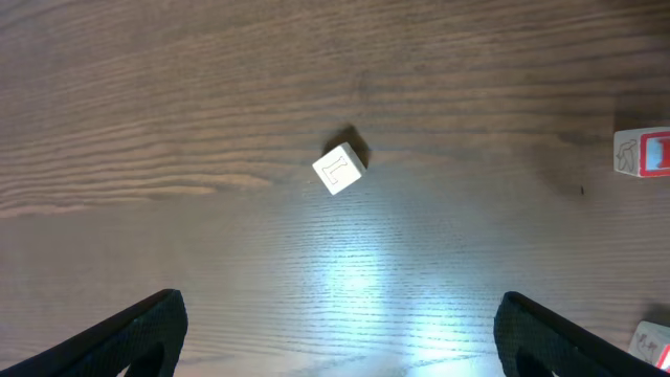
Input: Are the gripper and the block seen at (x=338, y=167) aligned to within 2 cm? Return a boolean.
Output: False
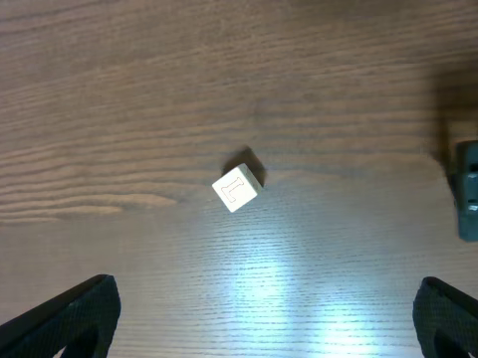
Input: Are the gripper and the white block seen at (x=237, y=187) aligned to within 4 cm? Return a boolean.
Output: False
